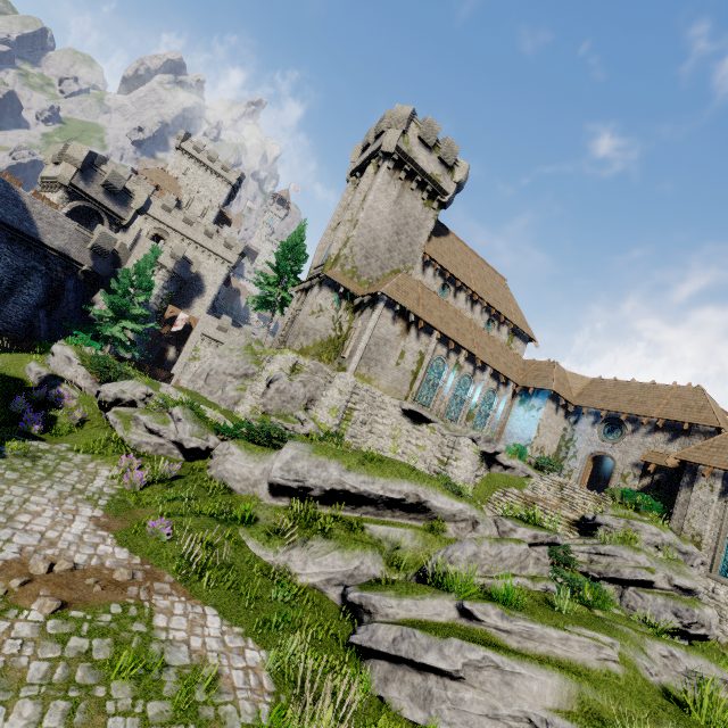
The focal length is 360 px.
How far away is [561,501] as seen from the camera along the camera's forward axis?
21688 mm

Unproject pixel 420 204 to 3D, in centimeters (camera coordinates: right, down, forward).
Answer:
(443, -1258, 2864)

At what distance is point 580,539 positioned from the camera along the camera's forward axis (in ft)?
55.7

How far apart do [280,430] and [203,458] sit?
3112 millimetres

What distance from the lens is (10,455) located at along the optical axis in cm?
997

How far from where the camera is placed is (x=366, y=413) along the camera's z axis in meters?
23.1

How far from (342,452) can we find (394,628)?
21.0 feet

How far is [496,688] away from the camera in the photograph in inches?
243

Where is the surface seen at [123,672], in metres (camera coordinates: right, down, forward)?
(-3.43, 4.40, 5.19)

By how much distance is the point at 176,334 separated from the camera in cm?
5203

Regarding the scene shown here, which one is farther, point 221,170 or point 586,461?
point 221,170

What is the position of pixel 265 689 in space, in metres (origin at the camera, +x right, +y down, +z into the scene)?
(-1.63, 5.39, 6.02)

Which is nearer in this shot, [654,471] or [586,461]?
[654,471]

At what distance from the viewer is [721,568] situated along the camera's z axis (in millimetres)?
17156

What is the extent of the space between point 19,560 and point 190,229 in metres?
54.9

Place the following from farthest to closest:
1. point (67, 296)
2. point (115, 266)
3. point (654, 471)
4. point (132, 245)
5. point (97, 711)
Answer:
point (132, 245) > point (115, 266) > point (67, 296) > point (654, 471) > point (97, 711)

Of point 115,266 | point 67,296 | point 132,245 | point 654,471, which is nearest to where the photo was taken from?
point 654,471

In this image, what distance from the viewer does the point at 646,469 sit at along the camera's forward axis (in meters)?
23.6

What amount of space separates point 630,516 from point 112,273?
138 feet

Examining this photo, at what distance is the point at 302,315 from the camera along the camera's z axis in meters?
25.3

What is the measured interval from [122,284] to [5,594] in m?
27.2

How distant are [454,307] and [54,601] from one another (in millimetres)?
27421

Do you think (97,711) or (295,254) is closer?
(97,711)
